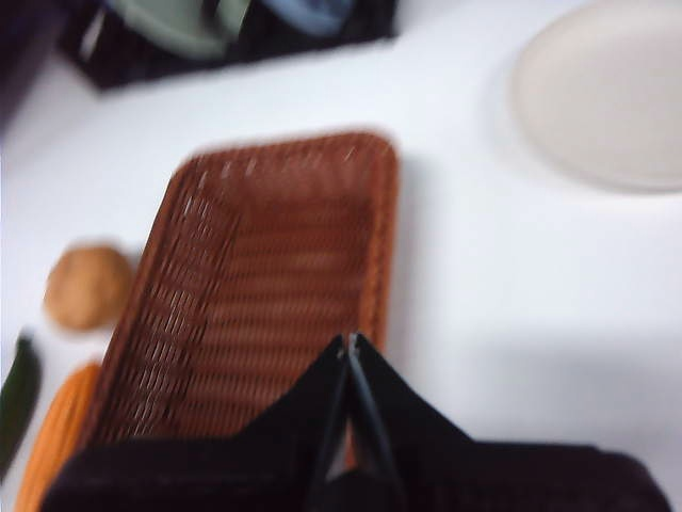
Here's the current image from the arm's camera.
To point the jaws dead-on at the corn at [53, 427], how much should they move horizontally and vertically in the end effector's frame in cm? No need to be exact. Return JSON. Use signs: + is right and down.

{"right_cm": -19, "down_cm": 15}

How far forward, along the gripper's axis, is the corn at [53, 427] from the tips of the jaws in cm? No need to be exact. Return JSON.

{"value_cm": 15}

